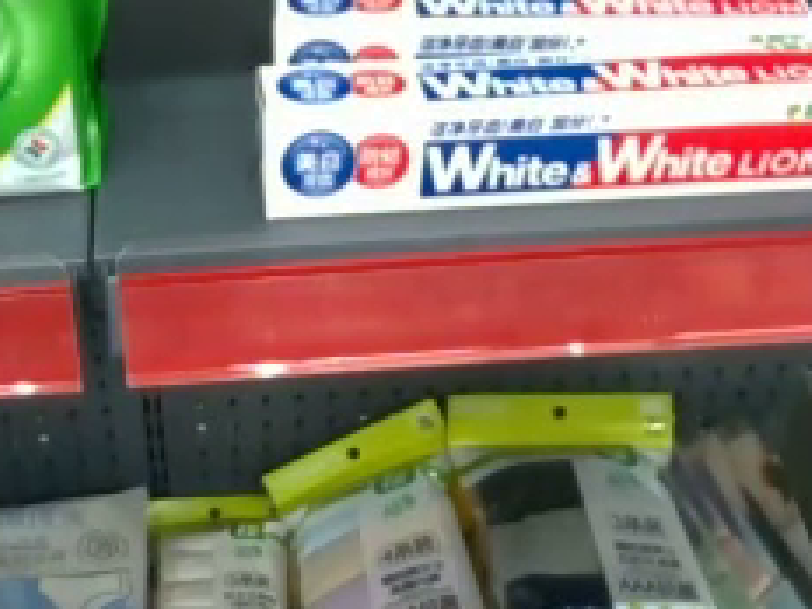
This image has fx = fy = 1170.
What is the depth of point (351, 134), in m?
0.383
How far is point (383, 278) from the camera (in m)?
0.390
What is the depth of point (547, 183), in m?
0.400
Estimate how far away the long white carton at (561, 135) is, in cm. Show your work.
Physical span: about 4.4 cm
Edges: (558, 67), (565, 199)
Span in pixels = sqrt((565 - 558)^2 + (199 - 67)^2) = 132 px
Distance from the camera = focal length * physical span / span in pixels = 1170 * 4.4 / 132 = 39.0 cm
